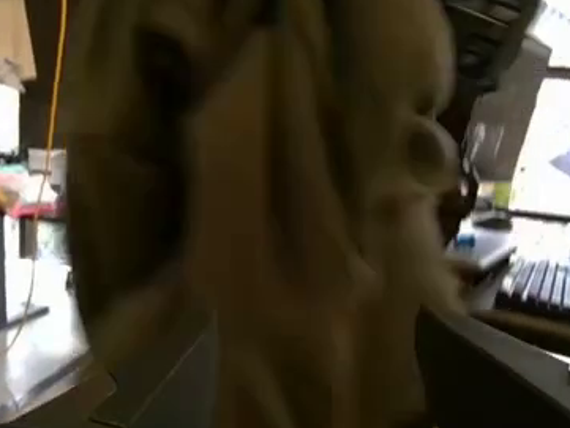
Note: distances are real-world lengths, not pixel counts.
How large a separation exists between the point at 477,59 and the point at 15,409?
2.284 m

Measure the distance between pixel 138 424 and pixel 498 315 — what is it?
93.7cm

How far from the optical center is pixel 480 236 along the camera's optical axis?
1.220 meters

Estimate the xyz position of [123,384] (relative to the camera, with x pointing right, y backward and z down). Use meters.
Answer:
(-0.022, -0.067, 0.023)

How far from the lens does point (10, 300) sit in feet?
9.813

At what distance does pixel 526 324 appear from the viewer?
2.877 feet

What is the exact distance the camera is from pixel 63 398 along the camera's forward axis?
63mm

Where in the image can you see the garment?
[272,225]

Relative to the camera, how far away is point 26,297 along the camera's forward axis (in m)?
3.132

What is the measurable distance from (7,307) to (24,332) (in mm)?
285

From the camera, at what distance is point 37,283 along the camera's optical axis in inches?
134.90

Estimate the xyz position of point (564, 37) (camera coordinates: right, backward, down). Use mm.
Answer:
(1633, -3123, -1033)

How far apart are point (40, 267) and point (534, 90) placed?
339.2 centimetres

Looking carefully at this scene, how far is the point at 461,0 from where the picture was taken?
30.2 cm

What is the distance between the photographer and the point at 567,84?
3140mm
